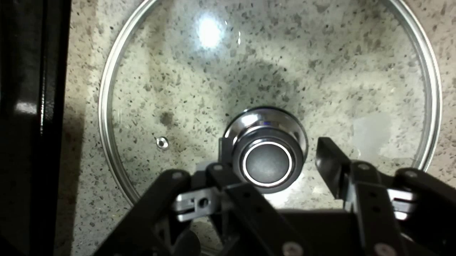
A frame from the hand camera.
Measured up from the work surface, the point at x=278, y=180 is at 63 mm.
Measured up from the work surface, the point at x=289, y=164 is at 63 mm.
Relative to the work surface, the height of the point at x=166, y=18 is 0 mm.
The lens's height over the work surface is 207 mm.
